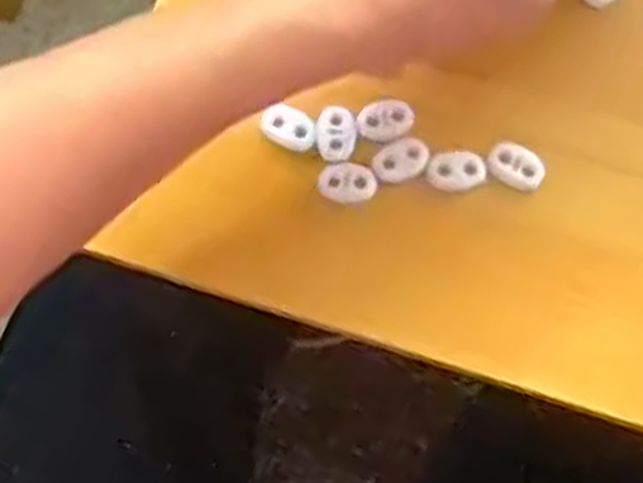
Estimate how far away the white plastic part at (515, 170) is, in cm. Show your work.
Edges: (487, 155), (544, 179)
Actual span ≈ 2.4 cm
Apparent span = √((544 - 487)² + (179 - 155)²) = 62 px
Focal length ≈ 990 px
Distance = focal length · actual span / apparent span = 990 · 2.4 / 62 = 38.3 cm
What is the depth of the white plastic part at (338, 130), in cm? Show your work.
Edges: (336, 105), (336, 162)
Actual span ≈ 2.3 cm
Apparent span = 162 - 105 = 57 px
Distance = focal length · actual span / apparent span = 990 · 2.3 / 57 = 39.9 cm
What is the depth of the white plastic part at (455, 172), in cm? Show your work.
Edges: (424, 172), (487, 172)
Actual span ≈ 2.4 cm
Apparent span = 487 - 424 = 63 px
Distance = focal length · actual span / apparent span = 990 · 2.4 / 63 = 37.7 cm
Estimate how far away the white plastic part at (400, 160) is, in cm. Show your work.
Edges: (371, 160), (430, 160)
Actual span ≈ 2.3 cm
Apparent span = 430 - 371 = 59 px
Distance = focal length · actual span / apparent span = 990 · 2.3 / 59 = 38.6 cm
